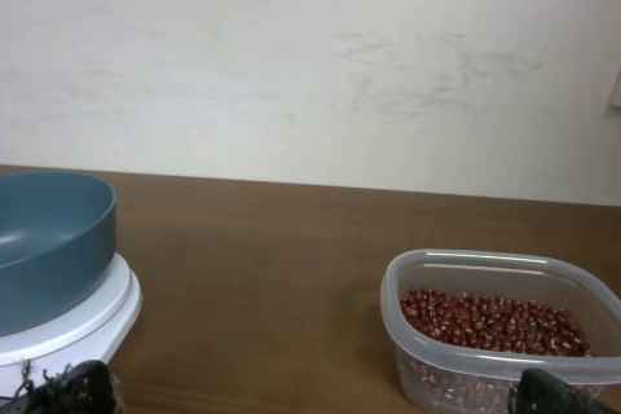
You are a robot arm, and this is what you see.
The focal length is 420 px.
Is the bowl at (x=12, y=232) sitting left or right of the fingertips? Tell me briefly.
The bowl at (x=12, y=232)? left.
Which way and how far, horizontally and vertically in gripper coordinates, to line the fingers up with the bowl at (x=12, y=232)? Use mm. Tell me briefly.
Go 272 mm left and 82 mm down.
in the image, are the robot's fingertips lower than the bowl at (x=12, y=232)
Yes.
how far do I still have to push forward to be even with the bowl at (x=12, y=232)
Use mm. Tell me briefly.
Close to 262 mm.
